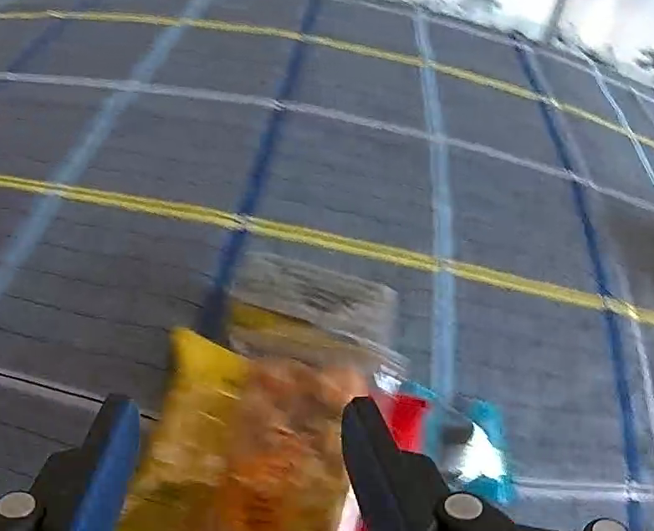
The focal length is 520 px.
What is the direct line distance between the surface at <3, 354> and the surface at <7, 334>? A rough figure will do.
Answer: 1 cm
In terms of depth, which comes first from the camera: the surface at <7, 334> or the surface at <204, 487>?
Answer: the surface at <204, 487>
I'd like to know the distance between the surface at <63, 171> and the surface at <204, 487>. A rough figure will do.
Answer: 19 cm
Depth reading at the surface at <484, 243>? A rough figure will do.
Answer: 27 cm
